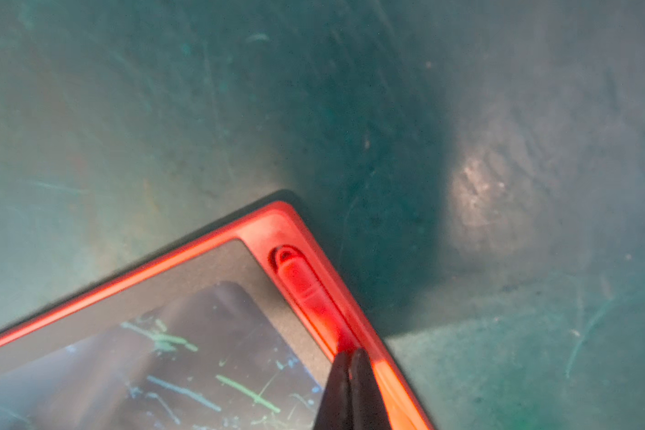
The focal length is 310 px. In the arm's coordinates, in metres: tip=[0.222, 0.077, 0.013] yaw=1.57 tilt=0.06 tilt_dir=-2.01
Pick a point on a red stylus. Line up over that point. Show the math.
Red stylus: at (308, 292)
Spot straight below the gripper: (347, 354)
Gap right in the image ≈ -0.012 m
Gap up in the image ≈ 0.026 m
Image right, in the arm's axes = (cos(yaw), sin(yaw)) = (cos(1.57), sin(1.57)) = (0.001, 1.000)
Image up, in the arm's axes = (-sin(yaw), cos(yaw)) = (-1.000, 0.001)
Move = gap right × image right + gap up × image up = -0.012 × (0.001, 1.000) + 0.026 × (-1.000, 0.001) = (-0.026, -0.012) m
New position = tip + move = (0.222, 0.077) + (-0.026, -0.012) = (0.196, 0.065) m
Length of the move = √((-0.026)² + (-0.012)²) = 0.029 m
Lined up to begin with (within 0.02 m)? 0.029 ≥ 0.02, so no
